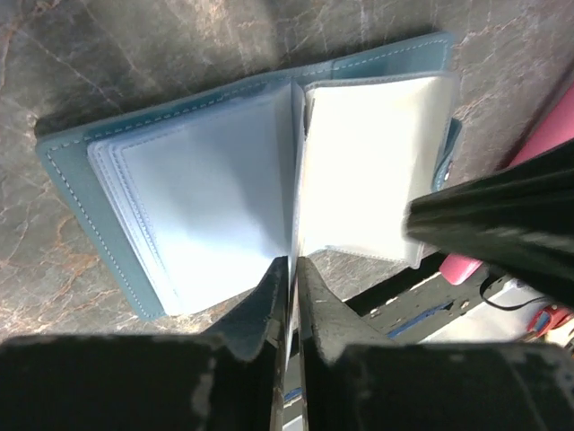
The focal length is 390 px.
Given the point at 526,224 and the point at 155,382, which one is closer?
the point at 155,382

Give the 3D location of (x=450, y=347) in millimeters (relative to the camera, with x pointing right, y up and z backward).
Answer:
(14, -11, -32)

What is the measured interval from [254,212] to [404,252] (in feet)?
0.272

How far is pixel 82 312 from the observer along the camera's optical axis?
0.170 metres

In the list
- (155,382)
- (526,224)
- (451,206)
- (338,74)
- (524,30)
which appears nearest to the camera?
(155,382)

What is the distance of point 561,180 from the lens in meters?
0.088

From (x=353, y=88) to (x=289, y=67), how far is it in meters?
0.026

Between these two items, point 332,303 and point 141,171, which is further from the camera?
point 141,171

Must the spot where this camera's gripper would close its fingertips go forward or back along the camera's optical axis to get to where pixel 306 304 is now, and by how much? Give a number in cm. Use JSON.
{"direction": "back", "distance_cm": 5.1}

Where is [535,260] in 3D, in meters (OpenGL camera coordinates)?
(0.069, -0.013, -0.105)

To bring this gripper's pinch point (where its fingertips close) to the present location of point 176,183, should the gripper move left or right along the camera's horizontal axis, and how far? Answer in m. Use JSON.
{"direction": "left", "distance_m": 0.041}

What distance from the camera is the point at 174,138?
12.7 centimetres

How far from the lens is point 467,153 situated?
227 millimetres

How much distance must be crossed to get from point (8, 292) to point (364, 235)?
0.154 meters

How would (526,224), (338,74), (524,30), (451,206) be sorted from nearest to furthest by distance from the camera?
(526,224)
(451,206)
(338,74)
(524,30)

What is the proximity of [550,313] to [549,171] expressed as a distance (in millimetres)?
587

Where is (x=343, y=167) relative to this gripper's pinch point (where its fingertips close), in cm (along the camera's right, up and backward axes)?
(2.3, 4.0, -2.1)

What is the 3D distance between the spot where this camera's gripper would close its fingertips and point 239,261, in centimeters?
4.0

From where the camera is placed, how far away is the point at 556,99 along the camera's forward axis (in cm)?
23.3

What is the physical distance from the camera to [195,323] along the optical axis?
21.2 centimetres

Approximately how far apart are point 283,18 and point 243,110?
3.3 cm

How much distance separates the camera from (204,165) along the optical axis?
5.46 inches

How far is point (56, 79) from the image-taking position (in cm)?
11.1

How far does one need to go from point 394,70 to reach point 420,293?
0.215 meters

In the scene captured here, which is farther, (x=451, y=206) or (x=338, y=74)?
(x=338, y=74)

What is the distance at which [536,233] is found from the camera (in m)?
0.090

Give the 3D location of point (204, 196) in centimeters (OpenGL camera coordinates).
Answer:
(-3.1, 0.7, -14.7)
